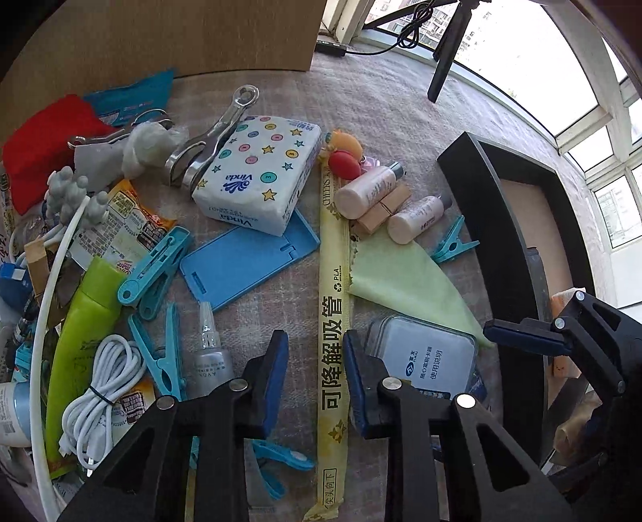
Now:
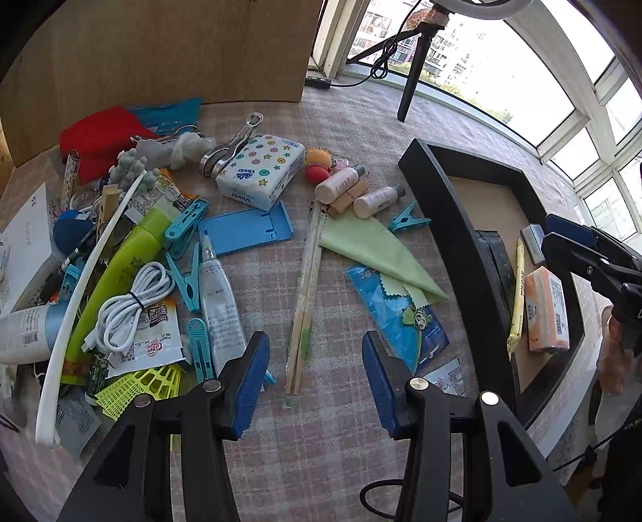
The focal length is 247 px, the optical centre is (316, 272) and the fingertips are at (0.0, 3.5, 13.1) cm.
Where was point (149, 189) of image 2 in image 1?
[97, 224]
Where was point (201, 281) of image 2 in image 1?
[181, 359]
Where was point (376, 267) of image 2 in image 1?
[420, 317]
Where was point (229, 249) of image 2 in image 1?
[217, 304]
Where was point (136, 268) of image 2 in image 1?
[91, 349]
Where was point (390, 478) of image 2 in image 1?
out of view
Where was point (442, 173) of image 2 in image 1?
[498, 183]
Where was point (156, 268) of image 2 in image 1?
[117, 343]
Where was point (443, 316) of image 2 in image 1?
[484, 364]
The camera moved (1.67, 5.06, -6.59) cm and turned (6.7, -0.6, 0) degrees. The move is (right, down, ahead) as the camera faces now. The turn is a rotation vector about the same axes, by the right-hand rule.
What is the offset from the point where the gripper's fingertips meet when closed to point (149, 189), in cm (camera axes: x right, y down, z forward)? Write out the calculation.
In image 1: (97, 224)
Lens distortion: too large to triangulate
Estimated depth ≈ 16.3 cm
Right of the camera ≈ -14.0 cm
Down from the camera ≈ -6.9 cm
From the fingertips = (right, down, depth) − fingertips = (-14.0, -6.9, 16.3) − (0.0, 3.5, 13.1) = (-14.0, -10.4, 3.2) cm
Between the fingers? no
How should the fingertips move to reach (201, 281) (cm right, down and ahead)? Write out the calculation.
In image 1: (181, 359)
Lens distortion: too large to triangulate
Estimated depth ≈ 16.1 cm
Right of the camera ≈ -8.2 cm
Down from the camera ≈ 0.7 cm
From the fingertips = (right, down, depth) − fingertips = (-8.2, 0.7, 16.1) − (0.0, 3.5, 13.1) = (-8.2, -2.8, 3.0) cm
Between the fingers? no
